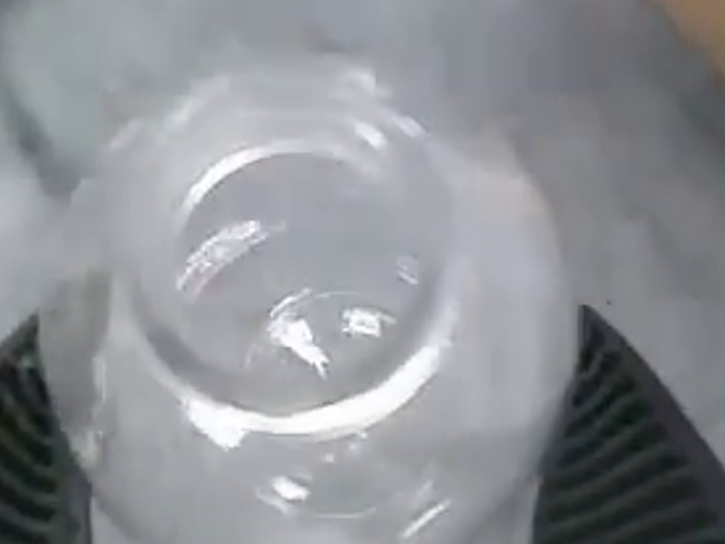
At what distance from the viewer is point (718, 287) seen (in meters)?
0.230

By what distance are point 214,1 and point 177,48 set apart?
11 mm

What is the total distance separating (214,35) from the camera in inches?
8.25

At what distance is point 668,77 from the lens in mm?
218

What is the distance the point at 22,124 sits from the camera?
211 mm

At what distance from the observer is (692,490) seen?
10.1 centimetres

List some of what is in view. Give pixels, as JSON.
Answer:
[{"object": "uncapped clear bottle", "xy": [303, 293]}]

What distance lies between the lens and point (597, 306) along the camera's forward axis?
0.751 ft

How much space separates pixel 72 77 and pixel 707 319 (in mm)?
129

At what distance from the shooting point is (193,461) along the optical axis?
4.34 inches

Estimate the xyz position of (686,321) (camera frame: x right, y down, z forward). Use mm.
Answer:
(63, 10, 232)

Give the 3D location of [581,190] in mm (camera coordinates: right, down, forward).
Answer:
(41, -15, 222)

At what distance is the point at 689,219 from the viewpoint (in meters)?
0.226
